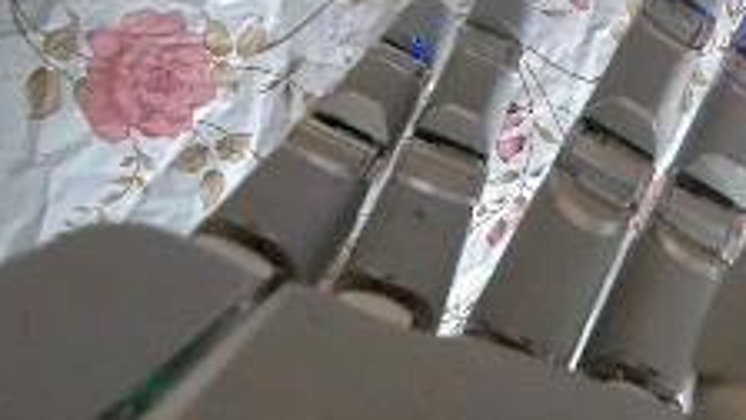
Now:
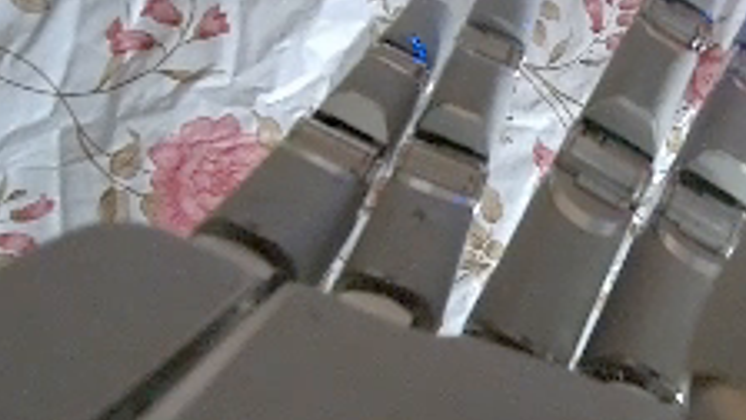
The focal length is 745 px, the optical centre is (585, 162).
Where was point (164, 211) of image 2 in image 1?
[98, 99]
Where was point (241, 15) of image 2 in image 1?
out of view
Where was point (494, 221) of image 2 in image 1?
hidden
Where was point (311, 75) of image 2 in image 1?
out of view
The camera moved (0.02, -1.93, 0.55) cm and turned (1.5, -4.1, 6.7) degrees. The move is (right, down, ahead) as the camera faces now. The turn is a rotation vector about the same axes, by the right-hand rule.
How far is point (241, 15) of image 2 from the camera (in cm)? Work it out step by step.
In image 1: out of view, so can't triangulate
Depth ≈ 51.1 cm
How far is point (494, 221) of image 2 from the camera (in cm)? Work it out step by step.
In image 1: hidden, so can't triangulate
Depth ≈ 55.8 cm
